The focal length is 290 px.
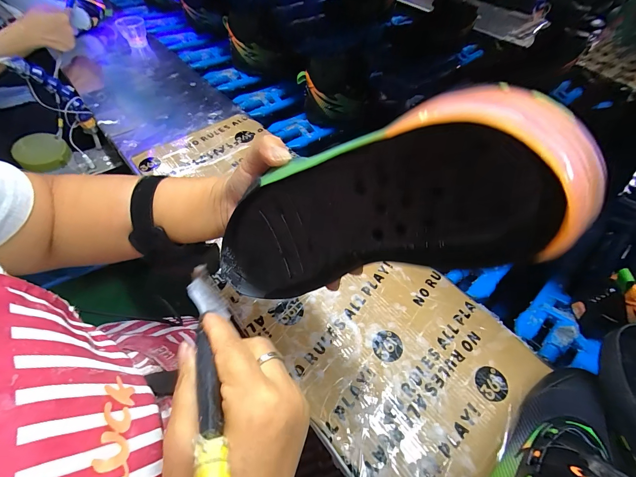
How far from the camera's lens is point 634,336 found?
10.77 inches

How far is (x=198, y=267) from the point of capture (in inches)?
10.19

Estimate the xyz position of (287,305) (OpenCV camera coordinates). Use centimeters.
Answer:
(-3.7, 8.2, 35.7)

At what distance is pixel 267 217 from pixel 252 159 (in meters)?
0.047

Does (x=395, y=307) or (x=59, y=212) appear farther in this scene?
(x=395, y=307)

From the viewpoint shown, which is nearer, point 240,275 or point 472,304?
point 240,275

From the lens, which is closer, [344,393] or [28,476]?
[28,476]

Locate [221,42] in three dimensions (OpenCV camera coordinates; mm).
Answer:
(-278, -564, 840)

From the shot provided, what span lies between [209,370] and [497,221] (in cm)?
16.3

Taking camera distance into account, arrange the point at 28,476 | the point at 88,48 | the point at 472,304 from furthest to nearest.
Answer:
the point at 88,48
the point at 472,304
the point at 28,476

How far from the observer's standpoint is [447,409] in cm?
29.4

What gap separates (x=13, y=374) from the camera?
135mm

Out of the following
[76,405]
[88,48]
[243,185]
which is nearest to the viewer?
[76,405]

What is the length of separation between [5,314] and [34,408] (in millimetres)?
52

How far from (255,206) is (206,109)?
0.459 m

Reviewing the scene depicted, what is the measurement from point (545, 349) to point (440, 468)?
0.215m

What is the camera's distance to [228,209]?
0.893 feet

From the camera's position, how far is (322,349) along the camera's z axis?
325mm

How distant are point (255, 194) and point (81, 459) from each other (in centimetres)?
18.4

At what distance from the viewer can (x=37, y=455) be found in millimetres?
128

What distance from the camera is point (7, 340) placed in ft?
0.470

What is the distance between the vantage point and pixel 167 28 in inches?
35.24

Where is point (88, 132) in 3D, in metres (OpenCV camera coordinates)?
(-0.440, -0.204, 0.562)
